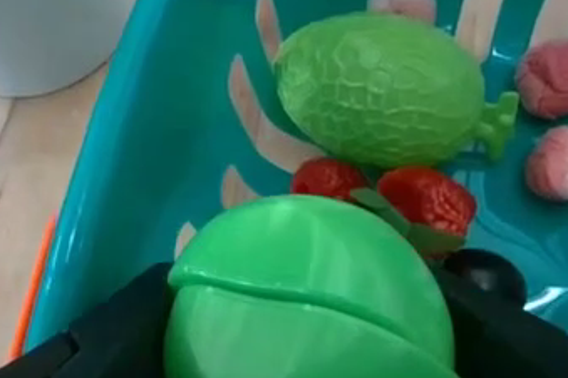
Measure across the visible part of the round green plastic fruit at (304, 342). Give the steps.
Real span: about 4.3 cm
Edge pixels: (165, 342), (453, 342)
Span in the image = 453 - 165 = 288 px
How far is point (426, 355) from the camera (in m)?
0.075
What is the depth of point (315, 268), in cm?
8.0
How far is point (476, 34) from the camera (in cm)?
21.7
